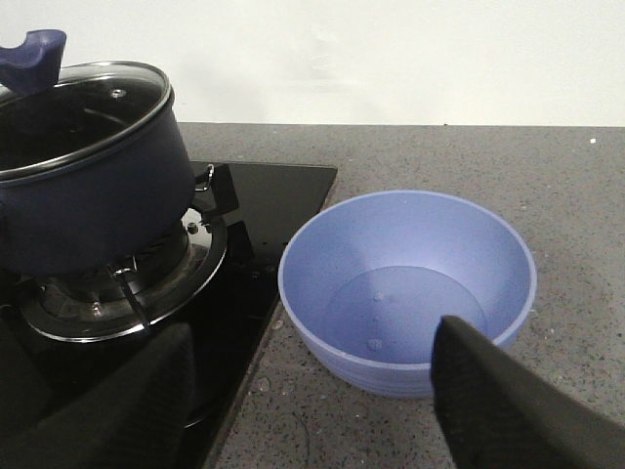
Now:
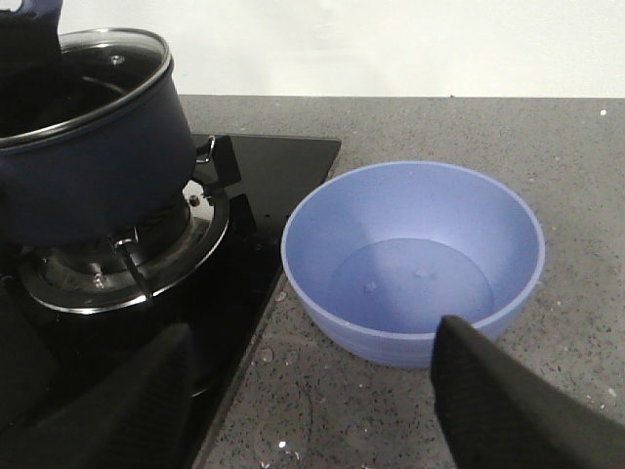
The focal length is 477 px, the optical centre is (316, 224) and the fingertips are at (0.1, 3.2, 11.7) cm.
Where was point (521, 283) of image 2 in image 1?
[515, 311]
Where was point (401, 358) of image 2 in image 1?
[397, 388]
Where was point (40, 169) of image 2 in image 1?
[41, 200]
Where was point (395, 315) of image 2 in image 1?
[391, 344]
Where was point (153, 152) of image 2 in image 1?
[153, 182]
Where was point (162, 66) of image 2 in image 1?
[163, 99]
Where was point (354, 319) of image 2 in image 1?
[350, 348]
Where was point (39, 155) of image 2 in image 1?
[41, 187]
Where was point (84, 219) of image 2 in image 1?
[84, 248]
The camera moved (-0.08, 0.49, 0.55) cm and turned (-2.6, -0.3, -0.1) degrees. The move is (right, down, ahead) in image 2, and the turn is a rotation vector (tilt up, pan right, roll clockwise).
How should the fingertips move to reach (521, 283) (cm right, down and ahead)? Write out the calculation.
In image 1: (515, 311)
Lens distortion: small
Corrected for the turn = (515, 311) rotated by (2.6, 0.3, 0.1) degrees = (516, 289)
Shift in y = 289 - 283 = 6 px, too small to triangulate
Estimated depth ≈ 25.7 cm
Right of the camera = (x - centre x) · depth / focal length = (521 - 316) · 25.7 / 477 = 11.0 cm
Down from the camera = (y - centre y) · depth / focal length = (283 - 224) · 25.7 / 477 = 3.2 cm
From the fingertips = (right, down, depth) - fingertips = (11.0, 3.2, 25.7) - (0.1, 3.2, 11.7) = (10.9, 0.0, 14.0) cm
Is that point where the fingertips would close? no
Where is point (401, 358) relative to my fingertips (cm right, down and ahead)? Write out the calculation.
In image 1: (397, 388)
Lens distortion: small
Corrected for the turn = (397, 388) rotated by (2.6, 0.3, 0.1) degrees = (398, 364)
Shift in y = 364 - 358 = 6 px, too small to triangulate
Estimated depth ≈ 24.2 cm
Right of the camera = (x - centre x) · depth / focal length = (401 - 316) · 24.2 / 477 = 4.3 cm
Down from the camera = (y - centre y) · depth / focal length = (358 - 224) · 24.2 / 477 = 6.8 cm
From the fingertips = (right, down, depth) - fingertips = (4.3, 6.8, 24.2) - (0.1, 3.2, 11.7) = (4.2, 3.6, 12.5) cm
Is that point where the fingertips would close? no
